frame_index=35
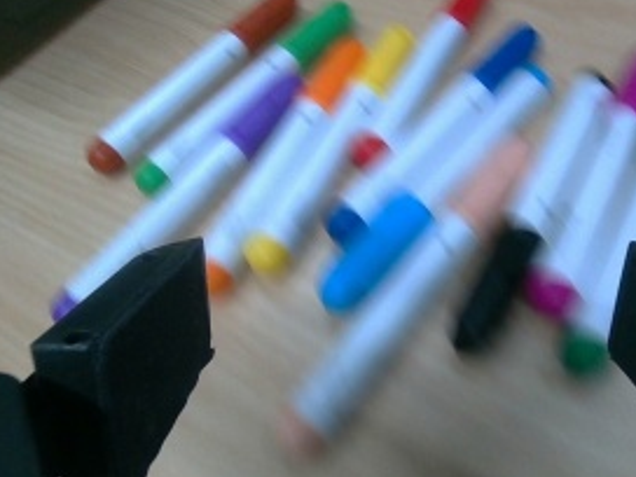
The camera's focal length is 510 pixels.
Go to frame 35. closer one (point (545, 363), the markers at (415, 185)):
Point (545, 363).
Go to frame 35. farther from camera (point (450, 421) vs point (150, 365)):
Point (450, 421).
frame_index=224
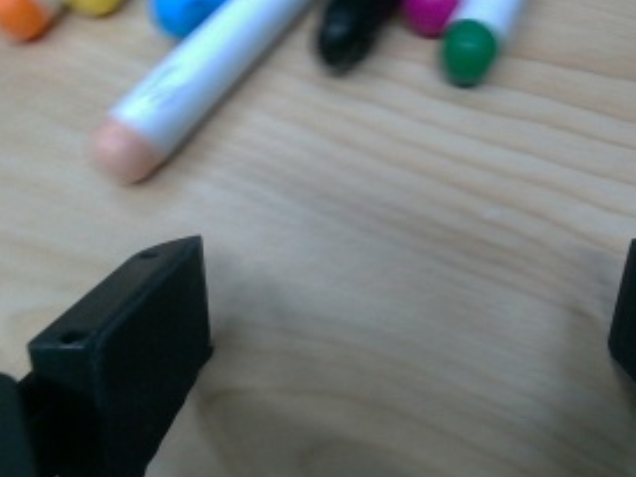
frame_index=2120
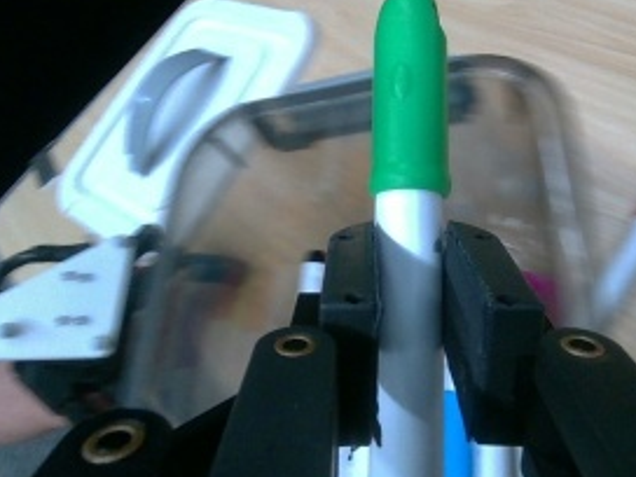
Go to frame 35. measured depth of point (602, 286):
147 millimeters.
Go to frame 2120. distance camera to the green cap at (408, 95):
106 millimeters.
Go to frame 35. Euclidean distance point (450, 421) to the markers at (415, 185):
80 millimeters.
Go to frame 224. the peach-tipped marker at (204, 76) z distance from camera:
123 millimeters.
